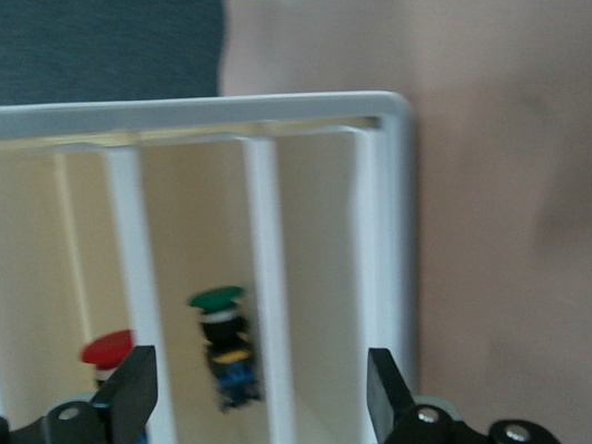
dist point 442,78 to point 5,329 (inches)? 9.8 in
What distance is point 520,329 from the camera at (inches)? 7.6 in
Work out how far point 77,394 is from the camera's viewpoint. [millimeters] 326 mm
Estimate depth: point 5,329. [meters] 0.208 m
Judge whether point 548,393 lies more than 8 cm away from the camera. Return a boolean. True
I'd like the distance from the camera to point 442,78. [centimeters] 21.6 cm
